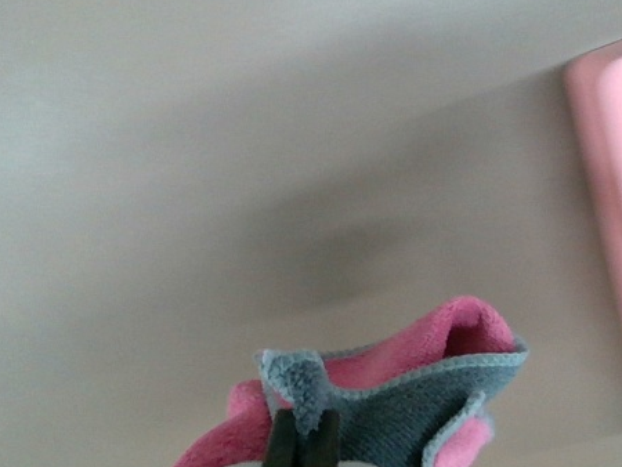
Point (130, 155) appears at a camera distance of 43.4 centimetres.
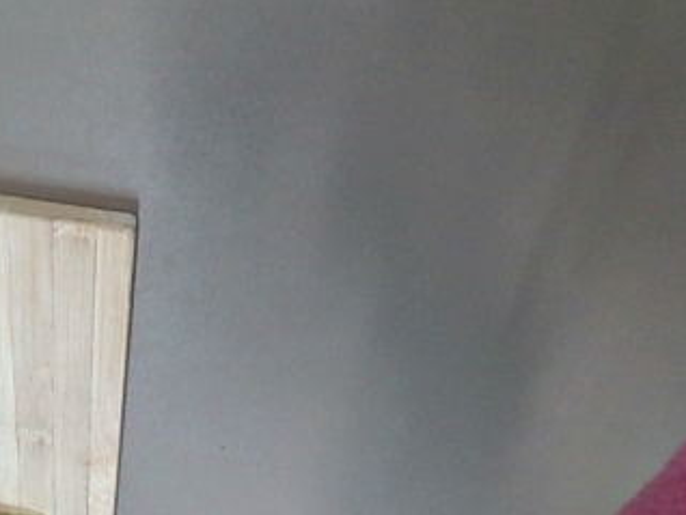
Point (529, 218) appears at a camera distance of 48.4 centimetres.
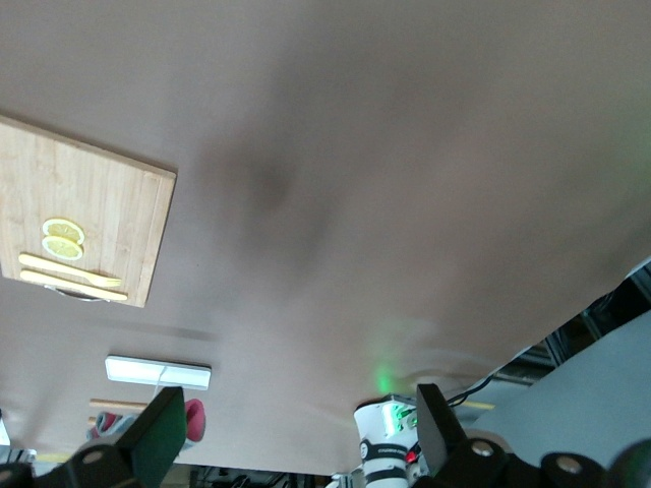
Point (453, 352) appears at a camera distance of 94.9 centimetres.
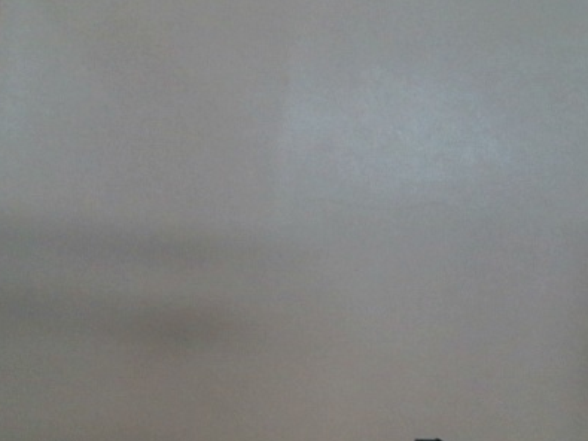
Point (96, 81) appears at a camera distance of 60.9 centimetres.
